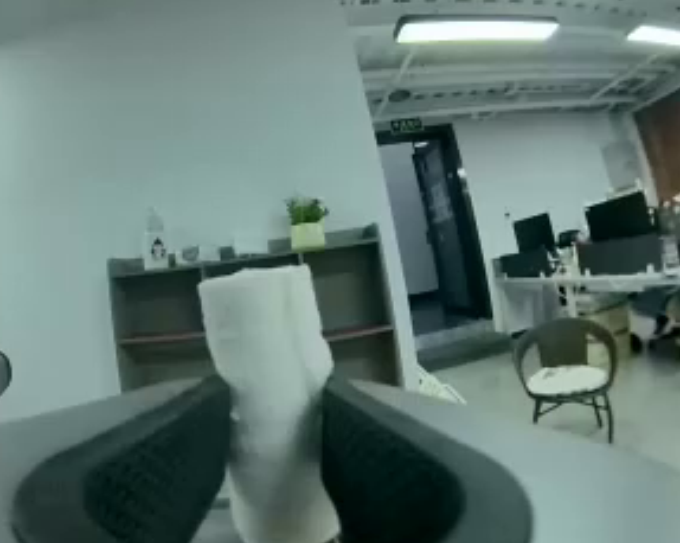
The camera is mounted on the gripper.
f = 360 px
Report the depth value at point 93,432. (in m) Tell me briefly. Depth: 0.06m.
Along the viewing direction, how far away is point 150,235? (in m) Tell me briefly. Estimated at 1.05m.
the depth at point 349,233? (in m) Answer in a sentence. Point 349,233 sits about 1.23m away.
